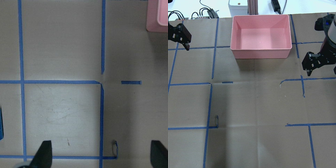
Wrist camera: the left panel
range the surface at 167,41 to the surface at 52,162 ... 51 cm
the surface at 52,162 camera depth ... 52 cm
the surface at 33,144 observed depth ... 51 cm
